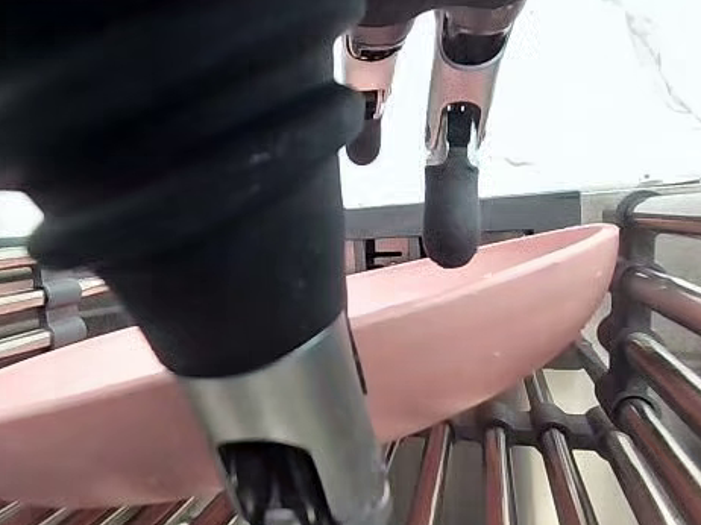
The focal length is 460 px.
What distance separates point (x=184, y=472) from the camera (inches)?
3.0

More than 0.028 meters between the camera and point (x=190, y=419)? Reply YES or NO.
YES

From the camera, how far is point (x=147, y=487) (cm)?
8.0

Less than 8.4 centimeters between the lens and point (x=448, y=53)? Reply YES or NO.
NO

